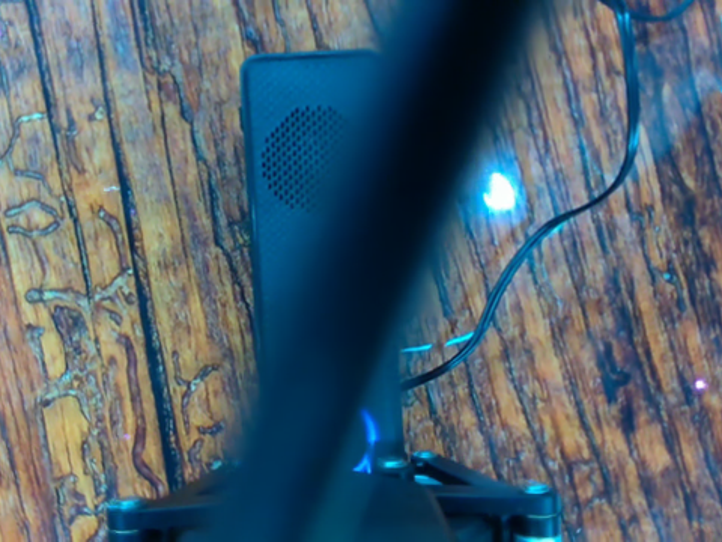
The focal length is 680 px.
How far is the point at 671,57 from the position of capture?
1.115 ft

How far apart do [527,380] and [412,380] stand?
5.7cm

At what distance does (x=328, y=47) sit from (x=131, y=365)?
18.3cm

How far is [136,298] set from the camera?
33.1cm

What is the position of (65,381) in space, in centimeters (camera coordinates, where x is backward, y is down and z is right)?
(-33.1, 5.4, -14.6)

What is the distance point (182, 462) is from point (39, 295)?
108 millimetres

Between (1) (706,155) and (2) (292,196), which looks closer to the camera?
(2) (292,196)

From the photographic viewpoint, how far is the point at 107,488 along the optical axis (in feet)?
1.091

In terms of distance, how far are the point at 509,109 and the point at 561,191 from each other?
0.048 meters

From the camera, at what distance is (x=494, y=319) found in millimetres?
339

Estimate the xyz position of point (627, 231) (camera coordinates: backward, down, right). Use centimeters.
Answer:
(-34.2, -2.0, 13.2)

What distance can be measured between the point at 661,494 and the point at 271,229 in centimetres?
23.6

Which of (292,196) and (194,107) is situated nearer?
(292,196)

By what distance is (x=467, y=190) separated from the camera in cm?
33.7

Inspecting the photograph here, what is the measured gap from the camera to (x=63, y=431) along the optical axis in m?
0.331

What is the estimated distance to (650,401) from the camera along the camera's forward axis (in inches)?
13.55

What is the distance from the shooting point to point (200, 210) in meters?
0.332

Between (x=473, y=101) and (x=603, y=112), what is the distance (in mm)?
64

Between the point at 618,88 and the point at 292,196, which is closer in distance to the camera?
the point at 292,196

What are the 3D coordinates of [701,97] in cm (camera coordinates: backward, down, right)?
(-34.1, -8.5, 16.7)

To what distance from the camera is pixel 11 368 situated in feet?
1.082
